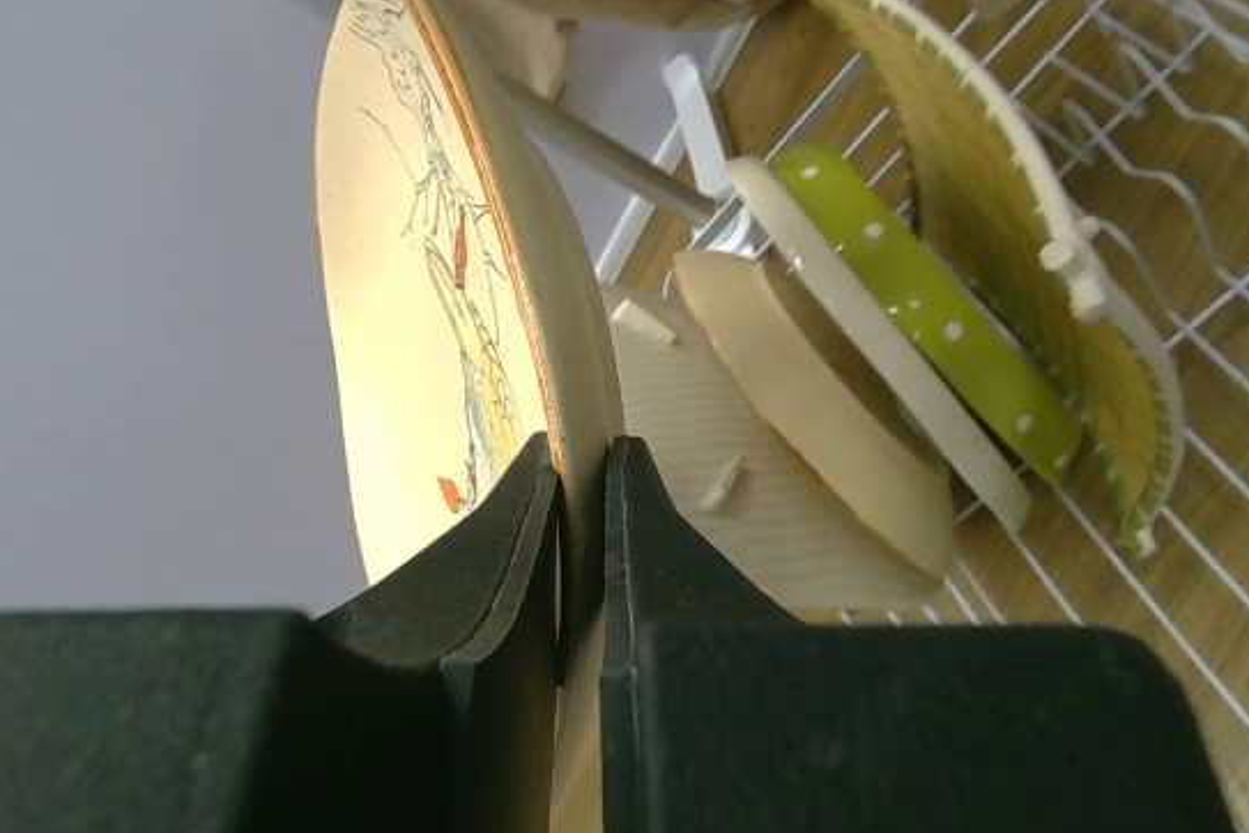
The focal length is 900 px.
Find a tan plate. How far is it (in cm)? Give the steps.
Position in the image: (792, 362)
Edges: (704, 254), (951, 558)
Span in pixels = sqrt((951 - 704)^2 + (558 - 254)^2) = 392 px
Physical span: about 16.8 cm
Depth = focal length * physical span / span in pixels = 900 * 16.8 / 392 = 38.6 cm
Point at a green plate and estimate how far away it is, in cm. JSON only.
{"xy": [971, 350], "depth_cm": 32.8}
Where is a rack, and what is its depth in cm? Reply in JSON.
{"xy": [1190, 97], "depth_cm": 45.1}
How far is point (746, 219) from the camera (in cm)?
63.1
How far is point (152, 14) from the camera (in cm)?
56.6
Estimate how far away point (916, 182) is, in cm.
48.0
